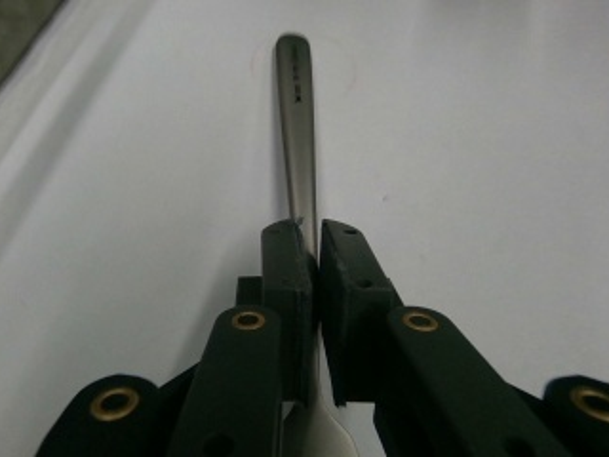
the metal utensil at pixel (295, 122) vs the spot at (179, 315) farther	metal utensil at pixel (295, 122)
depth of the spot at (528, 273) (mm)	129
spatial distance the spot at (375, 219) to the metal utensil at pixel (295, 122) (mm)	42
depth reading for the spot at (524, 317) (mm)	122
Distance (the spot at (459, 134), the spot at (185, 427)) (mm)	134
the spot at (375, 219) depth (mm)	130
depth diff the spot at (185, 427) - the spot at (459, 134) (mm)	-101
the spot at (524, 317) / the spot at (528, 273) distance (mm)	14
